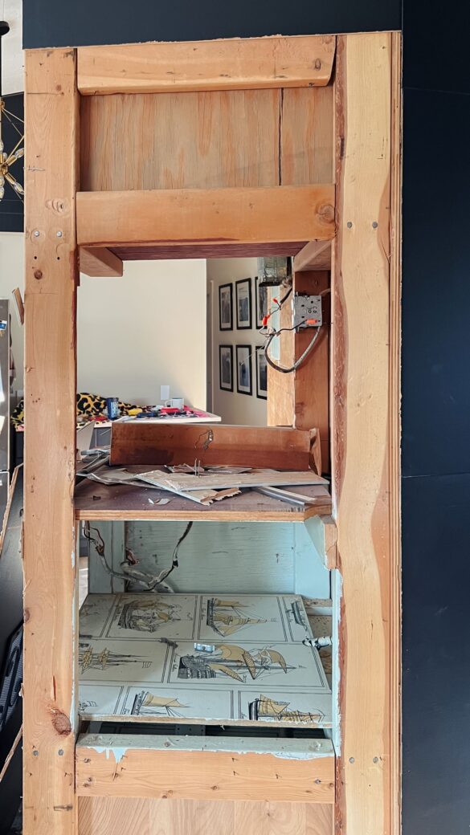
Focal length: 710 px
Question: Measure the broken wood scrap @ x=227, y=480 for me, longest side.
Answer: 0.4 m.

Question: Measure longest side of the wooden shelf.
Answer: 0.5 m.

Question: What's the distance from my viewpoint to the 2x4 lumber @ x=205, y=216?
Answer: 1.5 m.

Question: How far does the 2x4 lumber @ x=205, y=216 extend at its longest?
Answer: 0.5 m.

